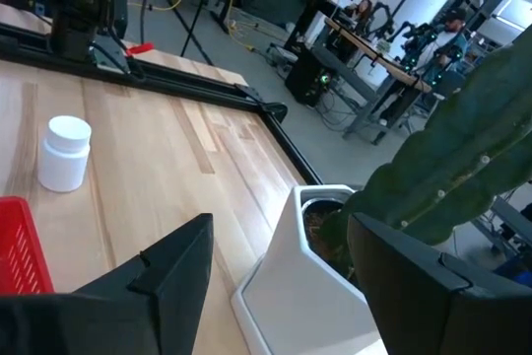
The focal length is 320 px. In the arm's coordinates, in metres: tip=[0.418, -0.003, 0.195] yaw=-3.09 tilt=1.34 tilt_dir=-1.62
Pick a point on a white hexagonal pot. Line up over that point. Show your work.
White hexagonal pot: pixel (304, 271)
Where the gripper would land: below the image
Offset right in the image ≈ 0.067 m
Offset up in the image ≈ 0.072 m
Image right, in the arm's axes = (cos(yaw), sin(yaw)) = (cos(-3.09), sin(-3.09)) = (-0.999, -0.052)
Image up, in the arm's axes = (-sin(yaw), cos(yaw)) = (0.052, -0.999)
Move = offset right × image right + offset up × image up = 0.067 × (-0.999, -0.052) + 0.072 × (0.052, -0.999) = (-0.063, -0.075) m
New position = tip + move = (0.418, -0.003) + (-0.063, -0.075) = (0.355, -0.078) m
Distance to move = √((-0.063)² + (-0.075)²) = 0.098 m
Lined up before moving (within 0.02 m)? 0.098 ≥ 0.02, so no
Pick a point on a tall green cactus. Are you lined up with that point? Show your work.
Tall green cactus: pixel (478, 138)
Where the gripper would land: below the image
Offset right in the image ≈ 0.115 m
Offset up in the image ≈ 0.088 m
Image right, in the arm's axes = (cos(yaw), sin(yaw)) = (cos(-3.09), sin(-3.09)) = (-0.999, -0.052)
Image up, in the arm's axes = (-sin(yaw), cos(yaw)) = (0.052, -0.999)
Move = offset right × image right + offset up × image up = 0.115 × (-0.999, -0.052) + 0.088 × (0.052, -0.999) = (-0.110, -0.094) m
New position = tip + move = (0.418, -0.003) + (-0.110, -0.094) = (0.308, -0.097) m
Distance to move = √((-0.110)² + (-0.094)²) = 0.145 m
Lined up (within 0.02 m)? 0.145 ≥ 0.02, so no
